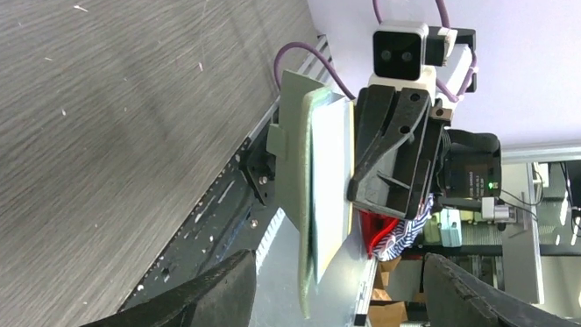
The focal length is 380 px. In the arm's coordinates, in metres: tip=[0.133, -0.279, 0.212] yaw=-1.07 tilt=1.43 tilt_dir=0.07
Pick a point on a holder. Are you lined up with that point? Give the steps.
Holder: at (310, 181)
Where the gripper would land if lowered vertically: (6, 268)
Offset right in the image ≈ 0.008 m
Offset up in the image ≈ 0.034 m
Image right, in the arm's axes = (cos(yaw), sin(yaw)) = (cos(-1.07), sin(-1.07)) = (0.480, -0.877)
Image up, in the arm's axes = (-sin(yaw), cos(yaw)) = (0.877, 0.480)
Move = offset right × image right + offset up × image up = 0.008 × (0.480, -0.877) + 0.034 × (0.877, 0.480) = (0.034, 0.009) m
New position = tip + move = (0.133, -0.279) + (0.034, 0.009) = (0.167, -0.270) m
Distance to move = √(0.034² + 0.009²) = 0.035 m
Lined up (within 0.02 m)? 0.035 ≥ 0.02, so no
